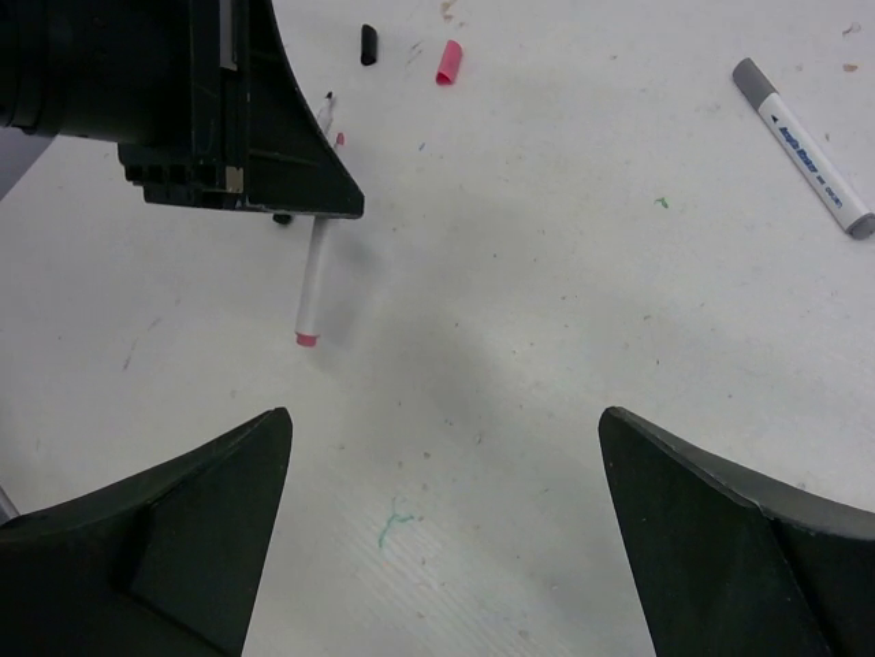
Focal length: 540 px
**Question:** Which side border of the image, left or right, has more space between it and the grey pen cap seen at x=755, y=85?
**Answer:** left

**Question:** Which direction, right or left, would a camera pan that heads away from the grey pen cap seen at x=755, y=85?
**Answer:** left

